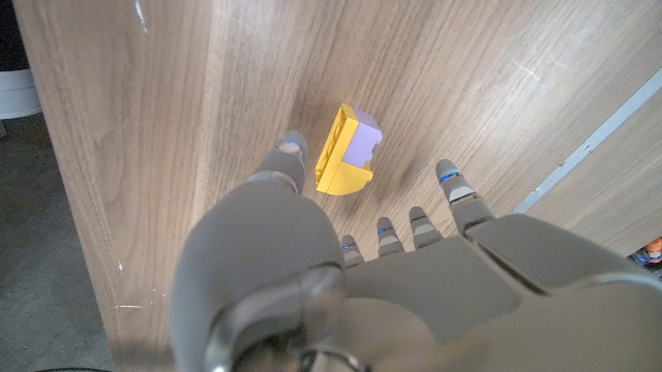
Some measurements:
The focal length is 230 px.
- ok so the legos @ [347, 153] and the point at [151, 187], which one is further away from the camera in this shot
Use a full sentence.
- In this photo, of the legos @ [347, 153] and the point at [151, 187], the more distant one is the point at [151, 187].
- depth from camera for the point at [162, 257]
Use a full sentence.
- The depth of the point at [162, 257] is 0.273 m.
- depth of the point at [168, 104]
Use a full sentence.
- In this image, the depth of the point at [168, 104] is roughly 0.178 m.
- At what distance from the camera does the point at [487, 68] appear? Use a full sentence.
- In this image, the depth of the point at [487, 68] is roughly 0.185 m.
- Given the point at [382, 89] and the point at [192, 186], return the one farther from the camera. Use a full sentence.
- For the point at [382, 89] versus the point at [192, 186], the deeper object is the point at [192, 186].
